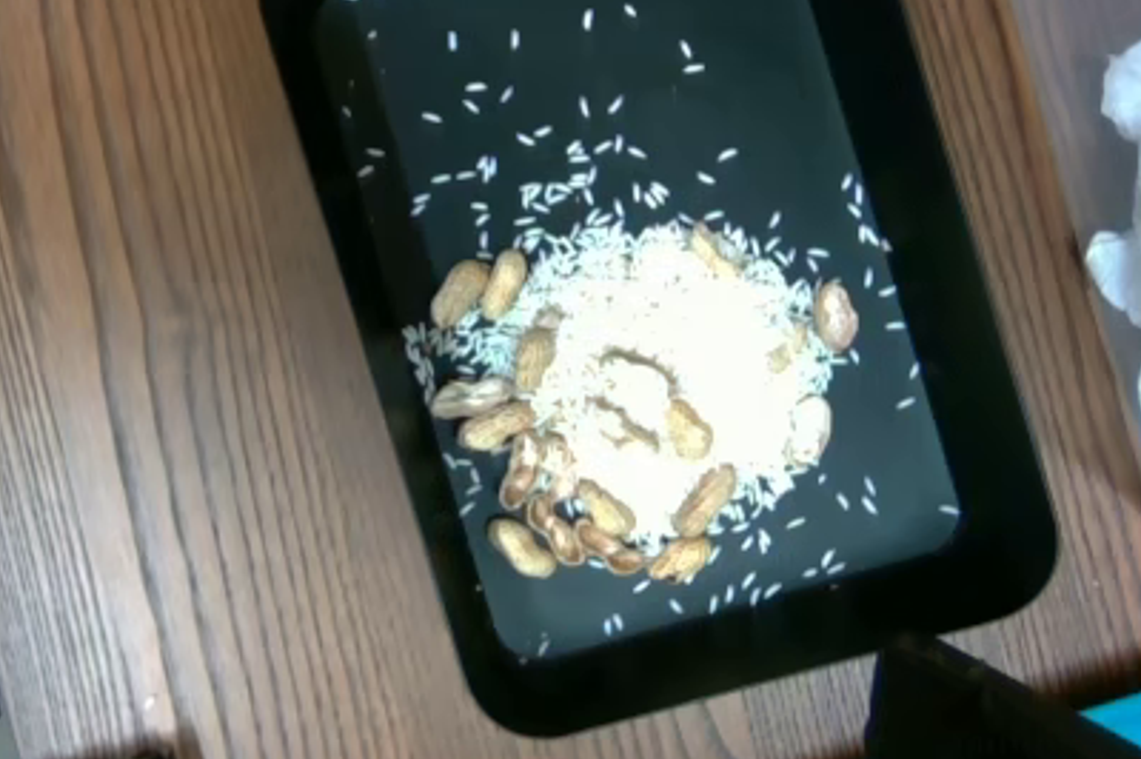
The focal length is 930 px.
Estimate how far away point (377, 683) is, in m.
0.335
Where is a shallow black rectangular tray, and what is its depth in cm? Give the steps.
Pixel: (974, 572)
Opposite edges: (366, 349), (948, 174)
Size in pixels = sqrt((948 - 366)**2 + (349 - 174)**2) = 608 px
Real size ~ 19.4 cm
Depth = focal length * real size / size in pixels = 930 * 19.4 / 608 = 29.7 cm
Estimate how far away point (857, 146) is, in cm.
31.5
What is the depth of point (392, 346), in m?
0.324
